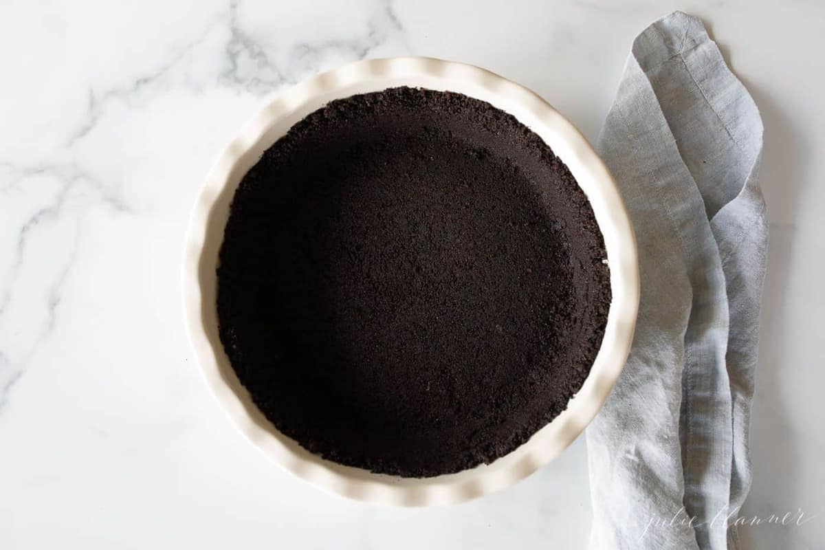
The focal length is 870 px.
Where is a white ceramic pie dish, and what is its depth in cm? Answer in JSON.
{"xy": [275, 130], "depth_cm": 51.0}
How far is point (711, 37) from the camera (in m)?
0.576
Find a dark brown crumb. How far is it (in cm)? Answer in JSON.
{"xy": [412, 282], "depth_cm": 54.4}
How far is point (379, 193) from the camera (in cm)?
55.0
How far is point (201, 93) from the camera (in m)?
0.563
